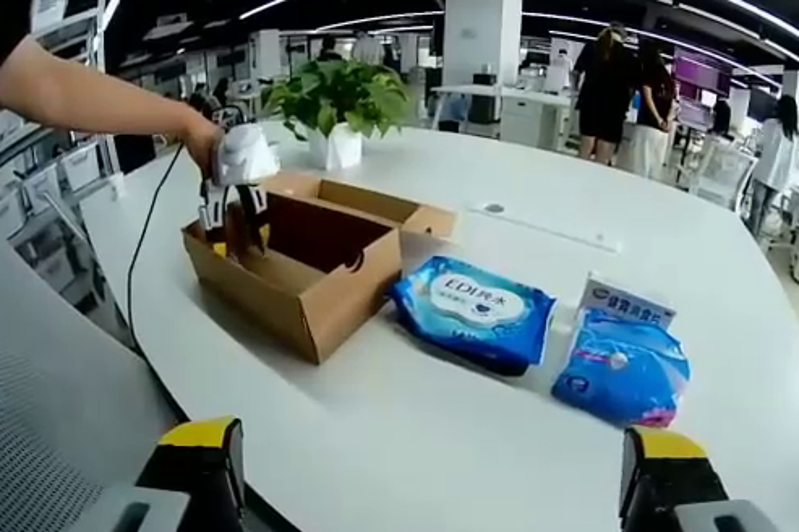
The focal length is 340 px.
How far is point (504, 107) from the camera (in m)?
3.090
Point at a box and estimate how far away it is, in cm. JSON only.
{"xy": [316, 250], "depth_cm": 48.0}
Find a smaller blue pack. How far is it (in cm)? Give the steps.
Pixel: (487, 318)
Edge pixels: (396, 285), (543, 341)
Size in pixels = sqrt((543 - 396)^2 + (341 - 285)^2) = 157 px
Real size ≈ 16.9 cm
Distance from the camera = focal length * real size / size in pixels = 340 * 16.9 / 157 = 36.6 cm
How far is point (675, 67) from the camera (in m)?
2.064
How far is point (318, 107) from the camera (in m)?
0.727
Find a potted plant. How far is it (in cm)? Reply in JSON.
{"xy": [339, 99], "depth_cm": 72.5}
